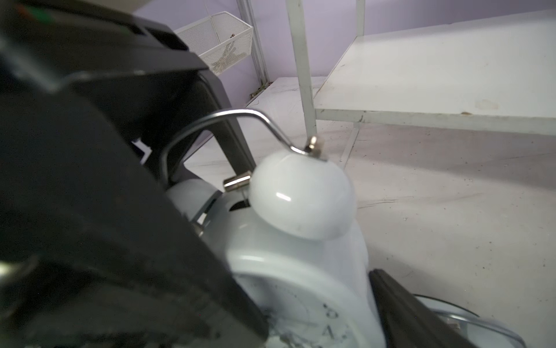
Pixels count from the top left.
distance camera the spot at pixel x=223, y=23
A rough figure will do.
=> Roughly 52 cm.
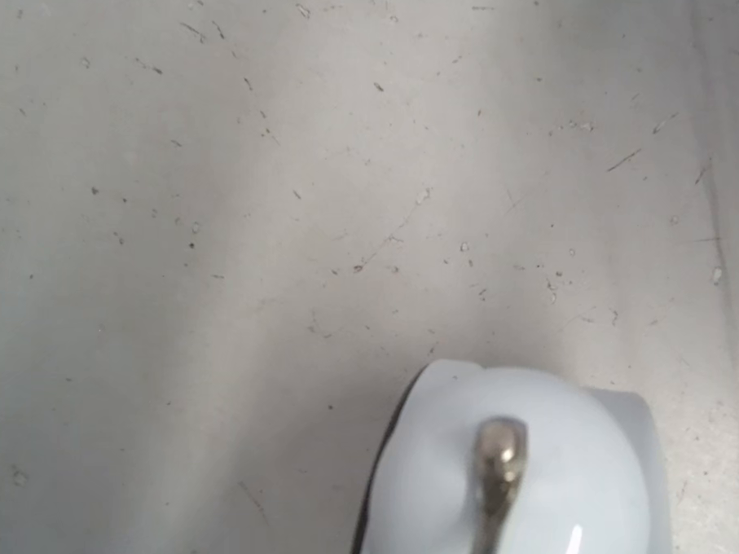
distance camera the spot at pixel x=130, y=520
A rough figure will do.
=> Roughly 17 cm.
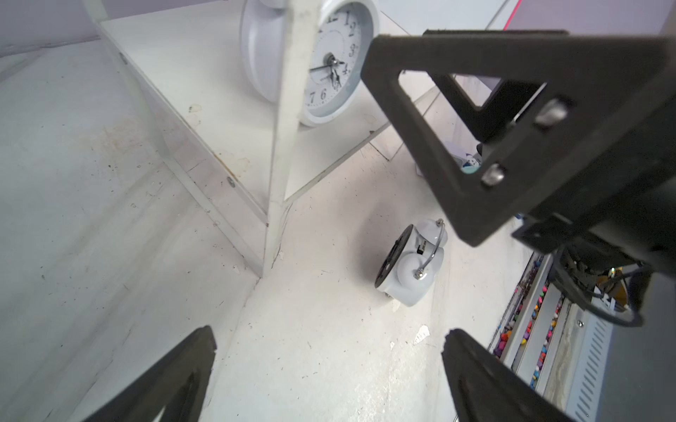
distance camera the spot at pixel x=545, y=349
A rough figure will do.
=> Roughly 35 cm.
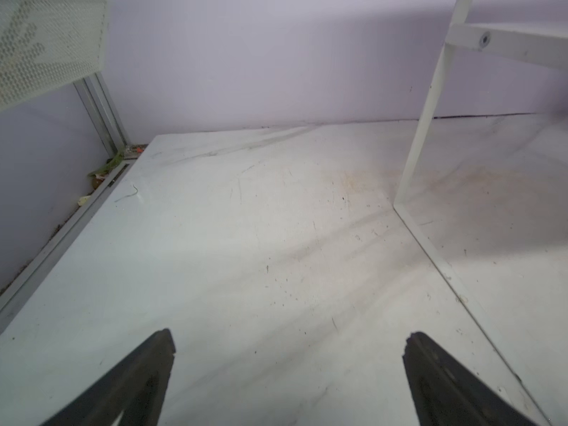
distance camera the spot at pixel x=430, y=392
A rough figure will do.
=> Roughly 8 cm.
